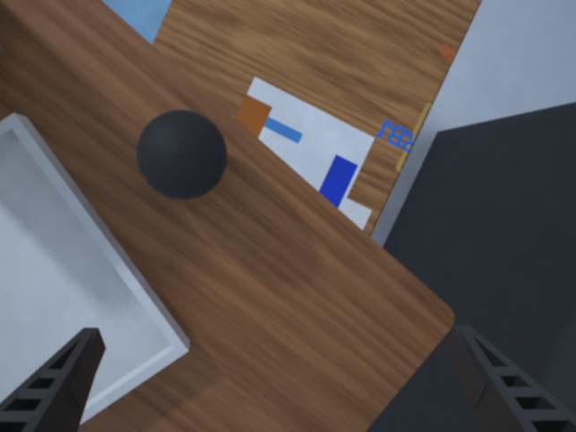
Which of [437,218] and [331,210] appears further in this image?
[437,218]

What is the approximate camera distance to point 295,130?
240 millimetres

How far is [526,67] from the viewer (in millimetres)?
1000

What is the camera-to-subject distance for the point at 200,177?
0.629ft

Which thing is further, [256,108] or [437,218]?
[437,218]

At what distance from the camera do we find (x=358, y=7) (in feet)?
0.79

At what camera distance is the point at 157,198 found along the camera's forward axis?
229mm

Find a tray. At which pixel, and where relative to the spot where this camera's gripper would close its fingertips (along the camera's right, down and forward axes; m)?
(5,284), offset (-0.155, 0.005, 0.103)

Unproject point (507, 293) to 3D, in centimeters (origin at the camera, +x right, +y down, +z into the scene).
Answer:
(30.4, 10.8, 57.2)

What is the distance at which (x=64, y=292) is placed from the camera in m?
0.22

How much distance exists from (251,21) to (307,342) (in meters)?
0.20

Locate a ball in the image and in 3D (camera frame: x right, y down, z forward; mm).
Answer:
[182, 155], at (-50, -29, 184)

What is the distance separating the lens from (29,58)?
0.21 metres

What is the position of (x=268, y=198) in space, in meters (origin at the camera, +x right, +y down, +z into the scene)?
(-0.012, -0.011, 0.240)

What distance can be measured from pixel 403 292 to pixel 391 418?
0.52 metres

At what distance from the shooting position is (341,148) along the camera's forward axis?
246mm

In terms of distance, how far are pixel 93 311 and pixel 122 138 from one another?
0.10 m

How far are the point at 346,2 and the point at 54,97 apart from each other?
0.18 m
